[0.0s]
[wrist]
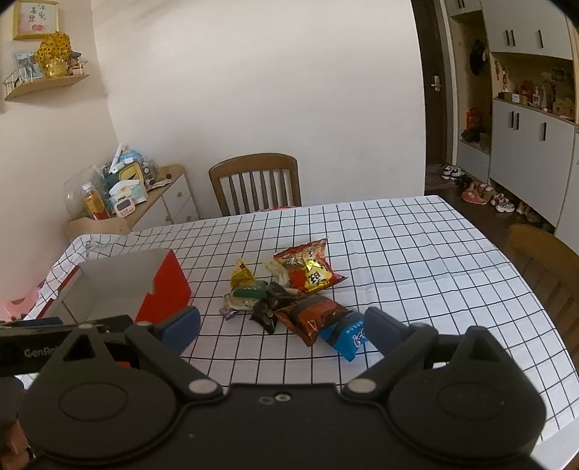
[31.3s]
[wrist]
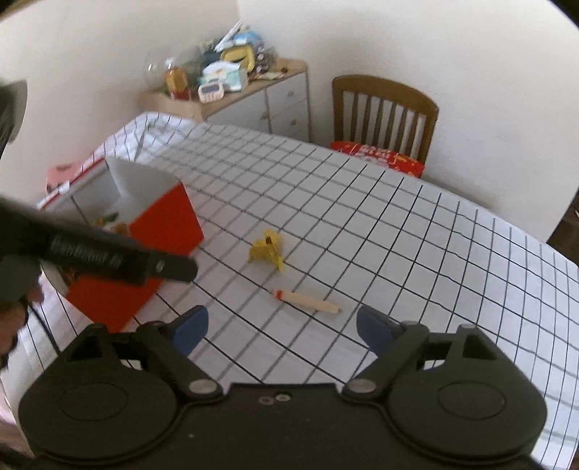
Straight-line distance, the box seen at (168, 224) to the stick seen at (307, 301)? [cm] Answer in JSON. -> {"estimate_cm": 20.0}
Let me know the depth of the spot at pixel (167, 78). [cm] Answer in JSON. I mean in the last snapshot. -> {"estimate_cm": 65.7}
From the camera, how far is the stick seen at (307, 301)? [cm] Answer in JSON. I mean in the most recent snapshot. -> {"estimate_cm": 30.8}
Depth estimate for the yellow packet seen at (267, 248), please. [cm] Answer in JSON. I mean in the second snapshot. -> {"estimate_cm": 33.1}
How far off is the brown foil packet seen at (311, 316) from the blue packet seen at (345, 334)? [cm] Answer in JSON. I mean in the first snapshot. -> {"estimate_cm": 5.3}
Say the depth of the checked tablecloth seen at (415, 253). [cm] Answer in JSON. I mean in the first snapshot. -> {"estimate_cm": 50.2}
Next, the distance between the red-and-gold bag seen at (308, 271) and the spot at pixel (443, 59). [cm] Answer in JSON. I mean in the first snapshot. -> {"estimate_cm": 312.0}
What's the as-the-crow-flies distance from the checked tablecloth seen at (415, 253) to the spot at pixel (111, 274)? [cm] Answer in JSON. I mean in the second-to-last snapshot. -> {"estimate_cm": 64.6}
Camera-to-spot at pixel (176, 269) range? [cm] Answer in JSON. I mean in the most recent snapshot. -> {"estimate_cm": 15.7}
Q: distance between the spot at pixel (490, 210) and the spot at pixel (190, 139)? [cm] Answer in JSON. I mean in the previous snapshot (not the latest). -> {"estimate_cm": 244.5}
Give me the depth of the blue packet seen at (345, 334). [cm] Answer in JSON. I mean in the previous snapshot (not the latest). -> {"estimate_cm": 33.9}
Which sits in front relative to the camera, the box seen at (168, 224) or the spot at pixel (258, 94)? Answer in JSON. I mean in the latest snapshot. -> {"estimate": "box seen at (168, 224)"}
